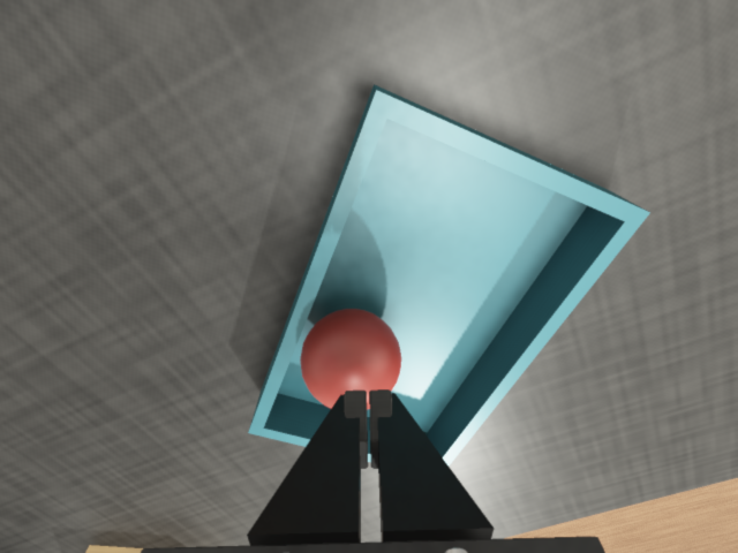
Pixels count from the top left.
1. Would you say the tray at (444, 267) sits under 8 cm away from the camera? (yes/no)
No.
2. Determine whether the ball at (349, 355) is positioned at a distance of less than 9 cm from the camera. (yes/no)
No.
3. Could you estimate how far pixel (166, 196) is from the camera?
15.4 cm.
